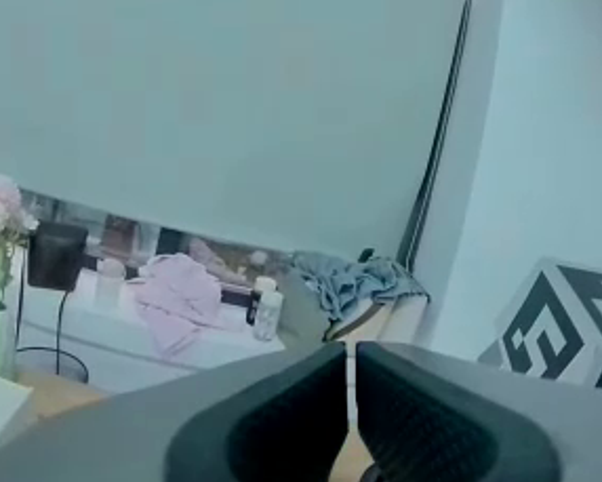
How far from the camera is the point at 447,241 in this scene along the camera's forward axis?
3.478 feet

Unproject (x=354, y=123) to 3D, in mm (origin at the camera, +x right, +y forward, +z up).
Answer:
(191, 1089, 430)

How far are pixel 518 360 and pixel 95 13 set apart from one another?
1.341 metres

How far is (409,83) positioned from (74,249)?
4.247 ft

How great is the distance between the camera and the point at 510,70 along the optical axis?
36.54 inches

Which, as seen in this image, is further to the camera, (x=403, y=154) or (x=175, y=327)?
(x=403, y=154)

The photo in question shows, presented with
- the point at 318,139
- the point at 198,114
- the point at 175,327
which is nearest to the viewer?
the point at 175,327

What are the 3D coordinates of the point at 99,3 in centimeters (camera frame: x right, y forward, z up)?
(-71.9, 81.9, 76.7)

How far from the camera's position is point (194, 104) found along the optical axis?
968mm

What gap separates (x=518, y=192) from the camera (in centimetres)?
101.9

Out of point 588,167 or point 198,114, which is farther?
point 588,167

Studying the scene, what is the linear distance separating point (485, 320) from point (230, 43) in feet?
4.472

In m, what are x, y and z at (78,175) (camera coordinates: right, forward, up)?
(-0.733, 0.939, 0.189)

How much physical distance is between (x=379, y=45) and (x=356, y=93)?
228 mm

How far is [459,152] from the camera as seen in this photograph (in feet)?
3.475

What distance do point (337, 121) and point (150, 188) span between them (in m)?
0.682

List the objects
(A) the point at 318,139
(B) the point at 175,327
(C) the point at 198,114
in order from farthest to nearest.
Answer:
(A) the point at 318,139 → (C) the point at 198,114 → (B) the point at 175,327

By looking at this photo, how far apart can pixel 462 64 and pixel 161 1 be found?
1207mm

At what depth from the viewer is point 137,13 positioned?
85.5 cm

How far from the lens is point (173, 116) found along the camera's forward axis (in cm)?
96.3

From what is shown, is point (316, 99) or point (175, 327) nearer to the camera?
point (175, 327)

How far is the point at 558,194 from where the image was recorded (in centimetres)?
107.1

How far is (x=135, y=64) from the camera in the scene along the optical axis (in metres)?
0.897
